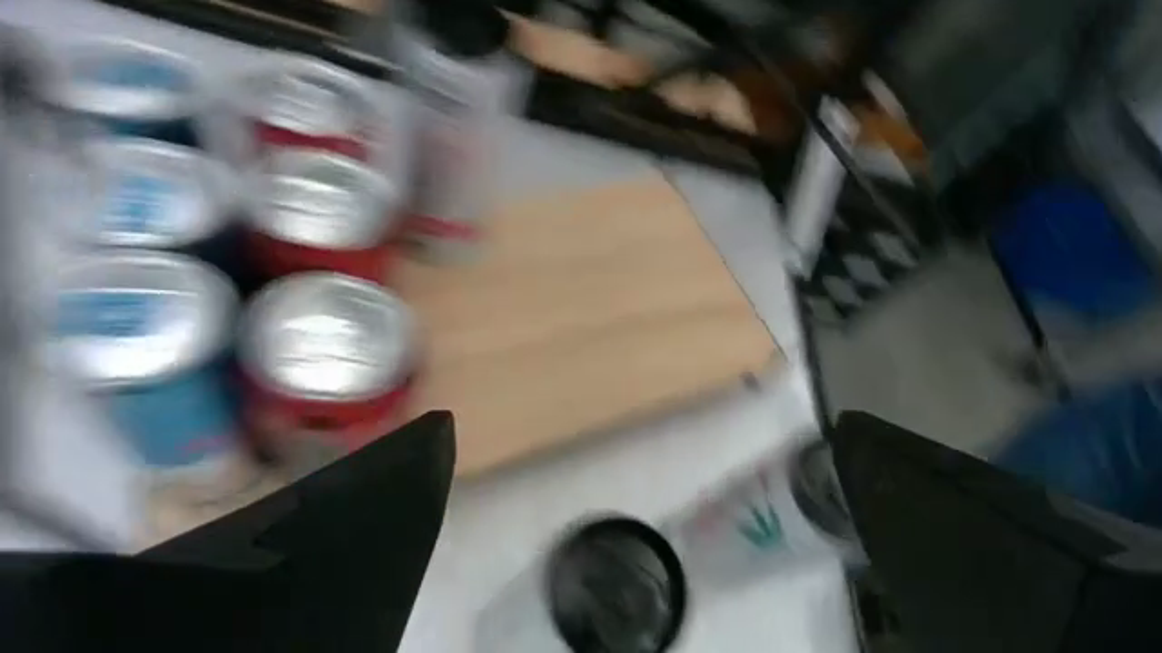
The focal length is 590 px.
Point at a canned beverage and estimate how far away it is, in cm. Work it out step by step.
Pixel: (329, 350)
Endpoints: (244, 372), (414, 372)
Apparent span = 414 − 244 = 170 px
Real span ≈ 5.8 cm
Distance from the camera = focal length × real span / apparent span = 590 × 5.8 / 170 = 20.1 cm
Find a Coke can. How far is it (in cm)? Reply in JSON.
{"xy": [309, 106], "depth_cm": 26.9}
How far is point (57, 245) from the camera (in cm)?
19.5
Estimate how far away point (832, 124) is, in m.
0.550
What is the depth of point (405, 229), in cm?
36.8
